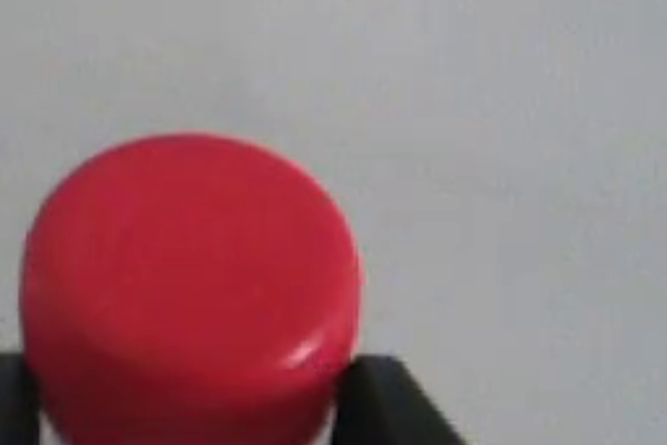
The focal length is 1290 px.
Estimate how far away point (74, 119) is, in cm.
27.1
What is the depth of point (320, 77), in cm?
24.5
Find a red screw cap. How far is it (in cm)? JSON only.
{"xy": [189, 307], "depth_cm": 10.9}
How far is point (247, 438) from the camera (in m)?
0.11
